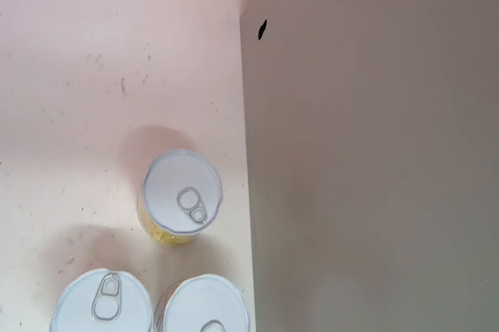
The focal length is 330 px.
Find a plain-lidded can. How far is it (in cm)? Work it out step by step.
Location: (180, 197)
Endpoints: (143, 185), (217, 210)
Apparent size = sqrt((217 - 143)^2 + (210 - 185)^2) = 78 px
Real size ≈ 7.0 cm
Depth = focal length * real size / apparent size = 330 * 7.0 / 78 = 29.6 cm
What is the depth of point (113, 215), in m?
0.337
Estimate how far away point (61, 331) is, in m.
0.243
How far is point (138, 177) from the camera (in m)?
0.356
